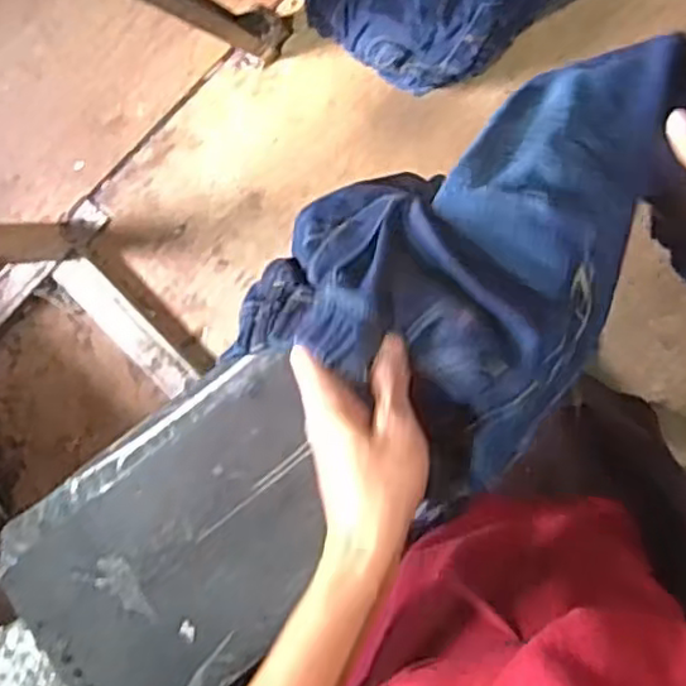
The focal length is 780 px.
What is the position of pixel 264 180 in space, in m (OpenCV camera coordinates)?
(-0.151, -0.330, 1.530)

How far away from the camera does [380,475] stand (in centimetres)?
46.5

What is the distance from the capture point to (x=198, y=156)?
153.3 cm

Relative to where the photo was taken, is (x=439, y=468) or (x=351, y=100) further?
(x=351, y=100)

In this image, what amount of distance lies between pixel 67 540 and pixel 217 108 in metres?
1.06

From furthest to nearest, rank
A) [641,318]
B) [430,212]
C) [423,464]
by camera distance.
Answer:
1. [641,318]
2. [430,212]
3. [423,464]

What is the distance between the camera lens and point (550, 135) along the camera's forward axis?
0.59 m

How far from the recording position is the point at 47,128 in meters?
1.56

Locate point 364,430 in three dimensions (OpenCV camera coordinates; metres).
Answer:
(0.015, 0.048, 0.472)

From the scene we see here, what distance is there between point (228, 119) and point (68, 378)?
0.61 m

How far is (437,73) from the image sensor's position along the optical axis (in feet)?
4.21

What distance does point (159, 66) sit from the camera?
1509mm

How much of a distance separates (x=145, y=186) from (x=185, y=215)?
96mm

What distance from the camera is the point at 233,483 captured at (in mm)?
607

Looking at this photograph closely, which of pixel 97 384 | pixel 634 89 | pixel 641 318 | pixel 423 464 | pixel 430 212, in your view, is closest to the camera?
pixel 423 464

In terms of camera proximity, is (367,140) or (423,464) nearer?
(423,464)

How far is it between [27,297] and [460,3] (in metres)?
1.00

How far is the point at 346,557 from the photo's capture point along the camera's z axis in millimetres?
465

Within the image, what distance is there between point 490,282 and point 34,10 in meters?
1.35

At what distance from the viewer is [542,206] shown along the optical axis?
537mm

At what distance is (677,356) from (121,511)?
115.2cm

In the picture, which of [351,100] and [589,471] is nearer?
[589,471]

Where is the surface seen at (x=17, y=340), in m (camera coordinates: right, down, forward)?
(-0.630, -0.018, 1.600)
